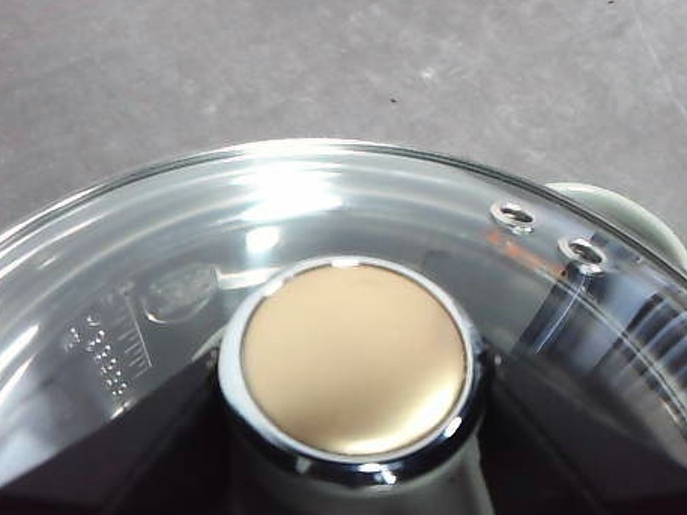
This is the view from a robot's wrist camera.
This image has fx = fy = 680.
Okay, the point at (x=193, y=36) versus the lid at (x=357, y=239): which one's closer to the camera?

The lid at (x=357, y=239)

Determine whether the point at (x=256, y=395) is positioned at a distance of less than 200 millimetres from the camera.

Yes

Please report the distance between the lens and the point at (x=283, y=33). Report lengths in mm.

494 millimetres

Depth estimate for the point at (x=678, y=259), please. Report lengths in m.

0.233 metres

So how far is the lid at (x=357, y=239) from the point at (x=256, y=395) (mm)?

91 millimetres

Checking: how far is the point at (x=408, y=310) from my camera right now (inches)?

4.4 inches

